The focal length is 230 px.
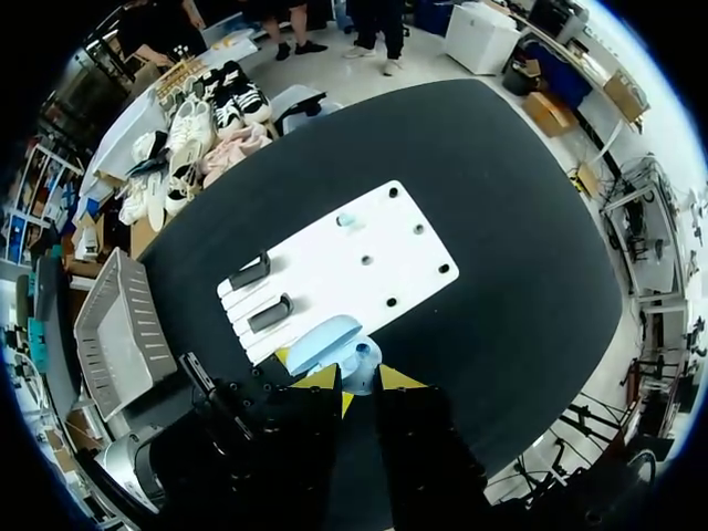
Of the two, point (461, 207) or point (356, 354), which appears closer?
point (356, 354)

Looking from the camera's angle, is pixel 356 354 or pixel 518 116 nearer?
pixel 356 354

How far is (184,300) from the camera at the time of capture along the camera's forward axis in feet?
0.98

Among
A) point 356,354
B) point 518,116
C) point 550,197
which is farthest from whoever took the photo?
point 518,116

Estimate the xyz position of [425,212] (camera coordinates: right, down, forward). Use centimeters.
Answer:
(9.2, -9.0, 30.5)

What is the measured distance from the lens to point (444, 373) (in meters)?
0.28

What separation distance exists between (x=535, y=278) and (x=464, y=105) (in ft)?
1.16

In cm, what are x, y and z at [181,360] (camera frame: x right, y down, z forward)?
(-12.3, 5.7, 12.0)

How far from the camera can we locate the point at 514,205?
1.004ft

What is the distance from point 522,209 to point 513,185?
0.04 metres

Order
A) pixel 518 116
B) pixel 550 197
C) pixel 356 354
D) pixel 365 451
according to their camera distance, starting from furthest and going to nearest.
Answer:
pixel 518 116
pixel 550 197
pixel 365 451
pixel 356 354

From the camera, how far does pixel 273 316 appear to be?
26.0cm

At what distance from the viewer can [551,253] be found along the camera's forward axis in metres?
0.30

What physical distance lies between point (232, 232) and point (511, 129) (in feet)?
1.81

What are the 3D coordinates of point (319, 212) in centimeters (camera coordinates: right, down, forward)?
(-5.4, -8.9, 30.8)

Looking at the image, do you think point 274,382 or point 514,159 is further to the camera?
point 514,159

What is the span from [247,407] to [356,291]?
189 mm

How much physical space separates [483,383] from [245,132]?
81.8 cm

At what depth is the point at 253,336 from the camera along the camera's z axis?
0.923 ft

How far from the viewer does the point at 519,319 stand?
11.29 inches

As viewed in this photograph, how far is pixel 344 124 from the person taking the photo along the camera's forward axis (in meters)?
0.33

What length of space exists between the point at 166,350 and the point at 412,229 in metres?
0.43

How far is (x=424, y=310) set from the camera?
0.950 feet
